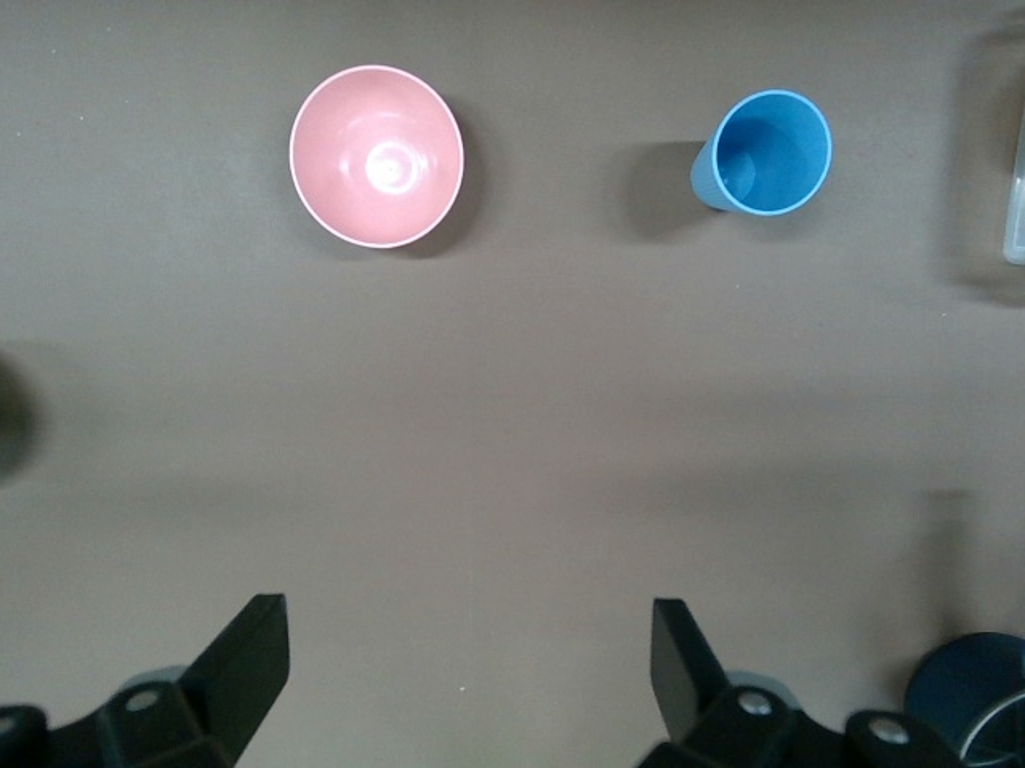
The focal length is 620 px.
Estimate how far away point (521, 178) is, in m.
0.53
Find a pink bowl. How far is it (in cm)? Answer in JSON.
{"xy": [375, 148], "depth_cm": 51.5}
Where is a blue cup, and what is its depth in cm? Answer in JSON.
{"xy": [763, 164], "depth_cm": 50.8}
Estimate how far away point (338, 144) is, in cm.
50.4
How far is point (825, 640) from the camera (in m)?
0.61
